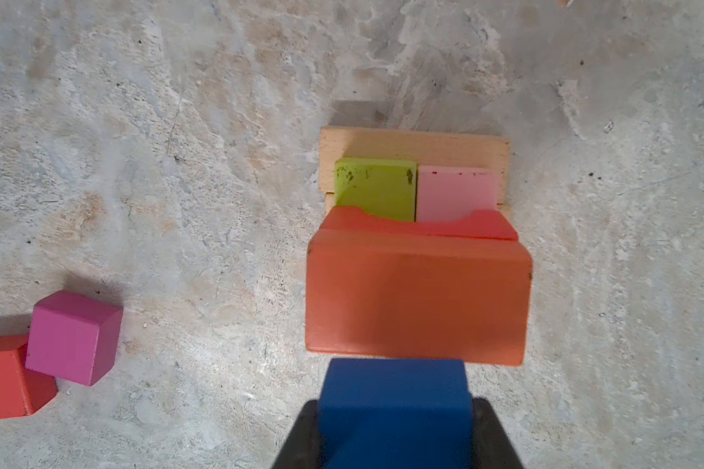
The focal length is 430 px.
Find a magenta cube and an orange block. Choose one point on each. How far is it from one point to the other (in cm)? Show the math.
Magenta cube: pixel (76, 325), depth ≈ 18.3 cm
Orange block: pixel (405, 296), depth ≈ 11.5 cm
Gap in the image plane ≈ 14.3 cm
Depth gap = 18.3 - 11.5 = 6.8 cm
Straight-line distance = √(gap in the image plane² + depth gap²) = √(14.3² + 6.8²) = 15.8 cm
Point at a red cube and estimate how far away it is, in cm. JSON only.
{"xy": [4, 391], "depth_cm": 19.0}
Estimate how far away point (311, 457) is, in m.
0.076
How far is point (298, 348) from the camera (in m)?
0.199
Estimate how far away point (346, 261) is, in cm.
11.4
